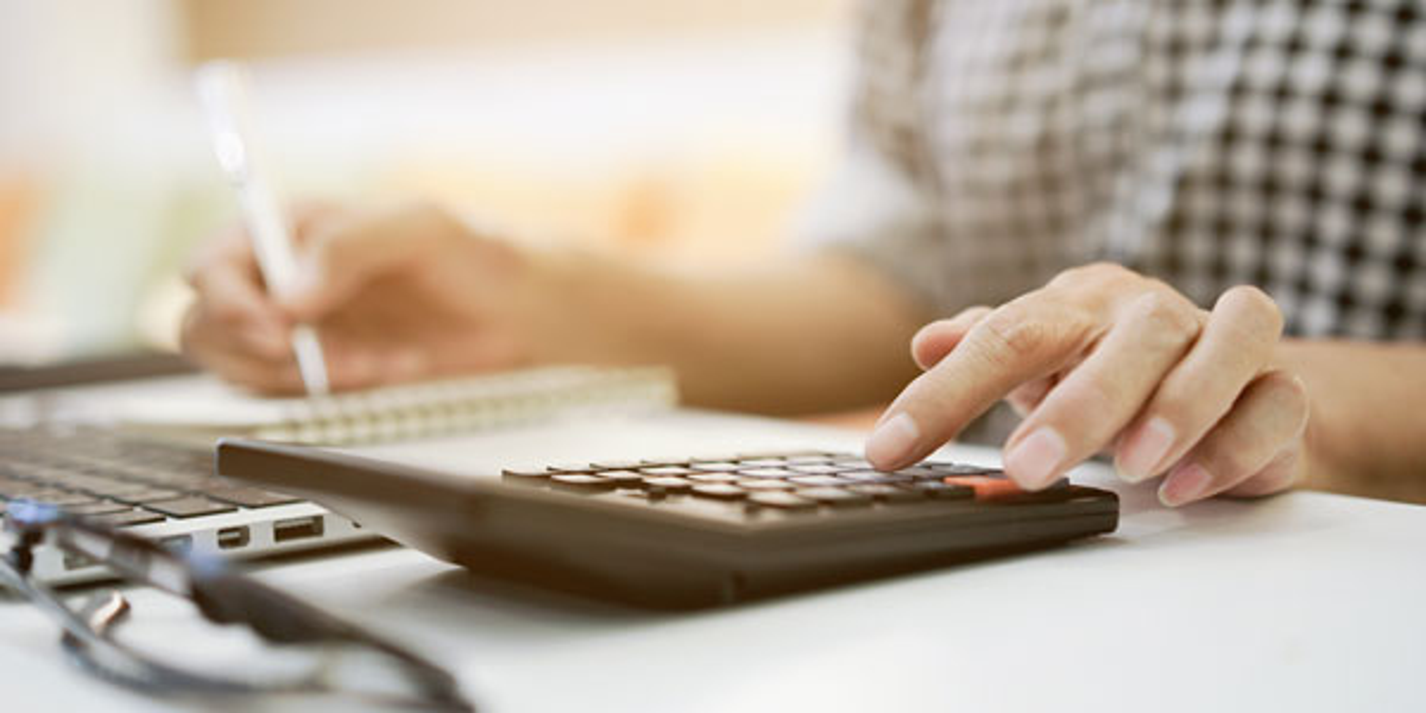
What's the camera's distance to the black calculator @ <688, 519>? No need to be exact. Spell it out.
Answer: three hundred ninety-eight millimetres
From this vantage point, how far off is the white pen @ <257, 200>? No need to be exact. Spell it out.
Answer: seven hundred eighty millimetres
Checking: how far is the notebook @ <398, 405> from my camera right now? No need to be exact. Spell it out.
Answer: six hundred fifty-three millimetres
